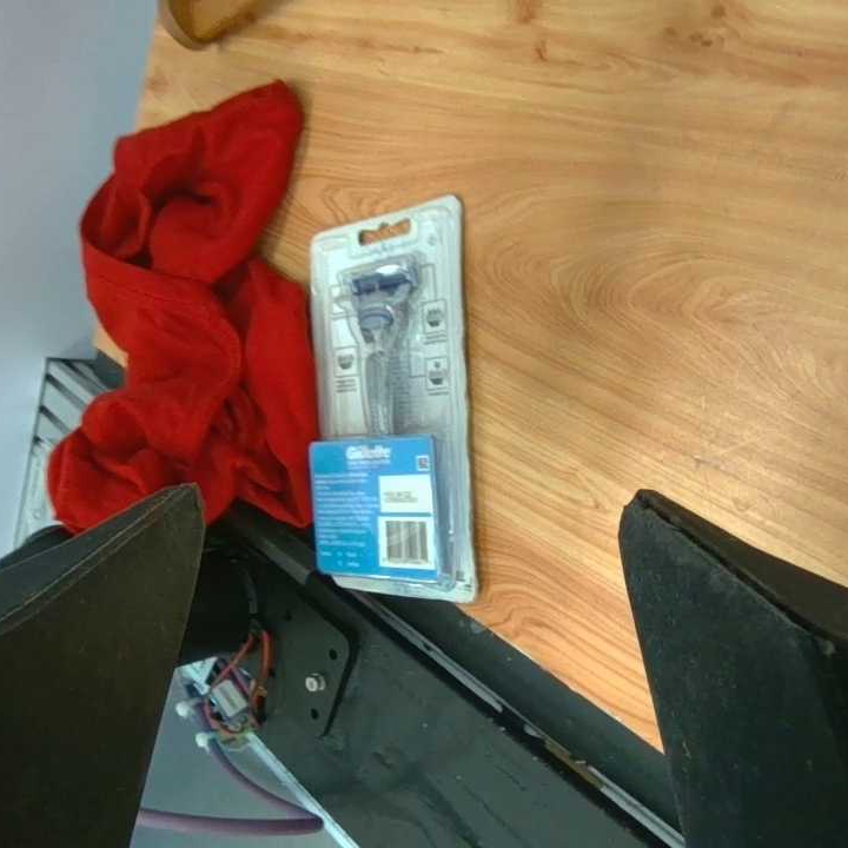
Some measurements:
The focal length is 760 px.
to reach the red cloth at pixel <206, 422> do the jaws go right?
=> no
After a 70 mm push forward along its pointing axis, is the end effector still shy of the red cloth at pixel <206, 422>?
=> yes
